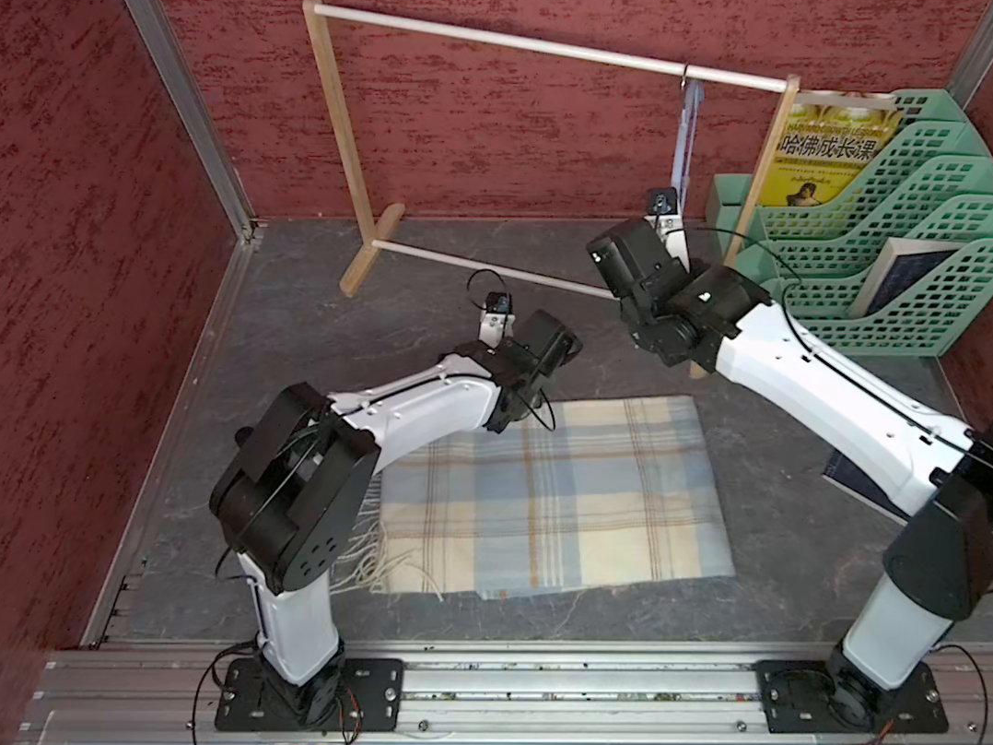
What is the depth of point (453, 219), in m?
1.270
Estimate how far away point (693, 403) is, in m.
0.984
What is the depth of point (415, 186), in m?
1.213
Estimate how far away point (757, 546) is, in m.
0.870
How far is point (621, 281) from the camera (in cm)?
62.7
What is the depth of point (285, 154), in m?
1.156
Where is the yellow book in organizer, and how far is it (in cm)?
(805, 171), 111.3 cm
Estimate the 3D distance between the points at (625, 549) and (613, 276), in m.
0.410
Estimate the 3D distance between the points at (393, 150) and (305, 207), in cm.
22.4
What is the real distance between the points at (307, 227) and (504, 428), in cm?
67.3
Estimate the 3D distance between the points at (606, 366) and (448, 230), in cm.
40.2
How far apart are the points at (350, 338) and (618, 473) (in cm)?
47.3
